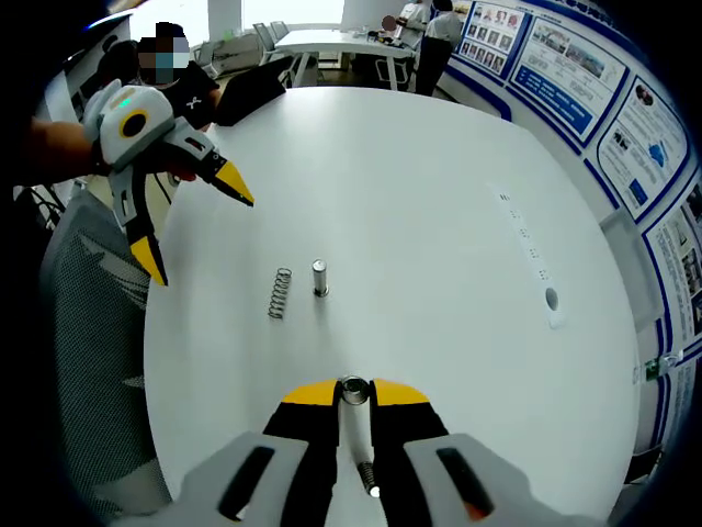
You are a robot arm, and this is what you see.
In camera coordinates, the held spring at pixel (x=353, y=387) has a depth of 12.2cm.
In camera coordinates, point (x=255, y=124) has a depth of 38.9cm.
In camera coordinates, point (x=325, y=157) has a depth of 34.6cm.
In camera coordinates, point (x=531, y=300) has a depth of 27.4cm.
In camera coordinates, point (x=185, y=306) has a depth of 21.5cm.
In camera coordinates, point (x=378, y=400) has a depth of 8.2cm.
